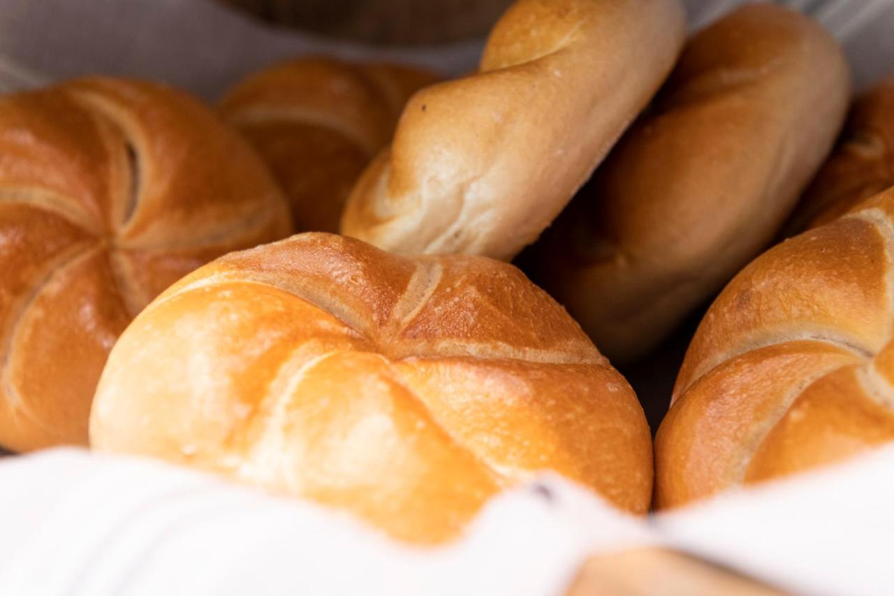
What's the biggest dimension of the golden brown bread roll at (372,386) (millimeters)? 97
